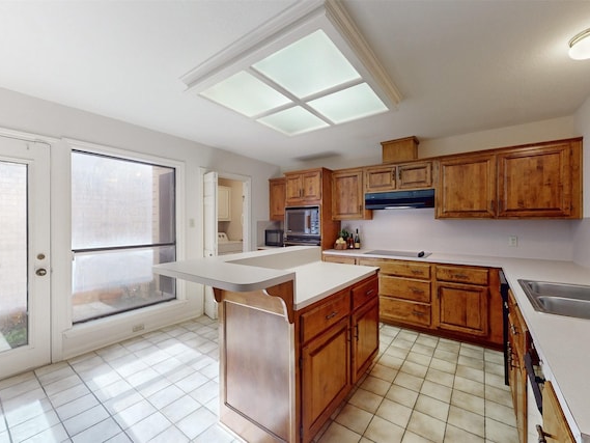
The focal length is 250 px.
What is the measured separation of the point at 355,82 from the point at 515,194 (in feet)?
7.15

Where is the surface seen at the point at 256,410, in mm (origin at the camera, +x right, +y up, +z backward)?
(-220, -1119, -1491)

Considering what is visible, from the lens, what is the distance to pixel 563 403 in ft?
2.04

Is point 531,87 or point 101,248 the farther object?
point 101,248

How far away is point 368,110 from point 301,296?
2.01 metres

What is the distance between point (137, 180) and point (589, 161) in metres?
4.77

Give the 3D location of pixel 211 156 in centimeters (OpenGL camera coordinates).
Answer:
(-125, 98, -384)

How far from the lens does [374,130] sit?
9.87ft

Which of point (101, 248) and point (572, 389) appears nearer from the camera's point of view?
point (572, 389)

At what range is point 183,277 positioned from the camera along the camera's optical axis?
1232mm

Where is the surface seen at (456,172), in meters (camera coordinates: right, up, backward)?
(1.96, 0.58, -2.89)

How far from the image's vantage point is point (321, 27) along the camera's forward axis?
4.53 feet

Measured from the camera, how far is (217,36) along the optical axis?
5.19 ft

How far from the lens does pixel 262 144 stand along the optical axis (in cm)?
368

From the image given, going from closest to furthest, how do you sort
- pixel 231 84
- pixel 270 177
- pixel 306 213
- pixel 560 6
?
pixel 560 6, pixel 231 84, pixel 306 213, pixel 270 177

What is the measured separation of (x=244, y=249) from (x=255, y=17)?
349cm

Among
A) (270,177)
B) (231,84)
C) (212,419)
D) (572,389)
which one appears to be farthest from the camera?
(270,177)

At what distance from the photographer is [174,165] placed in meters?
3.41

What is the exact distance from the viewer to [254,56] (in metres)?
1.66

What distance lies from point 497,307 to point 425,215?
1.38 m

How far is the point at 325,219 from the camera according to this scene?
3879 millimetres

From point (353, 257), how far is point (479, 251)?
1.58 m

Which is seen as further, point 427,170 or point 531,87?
point 427,170
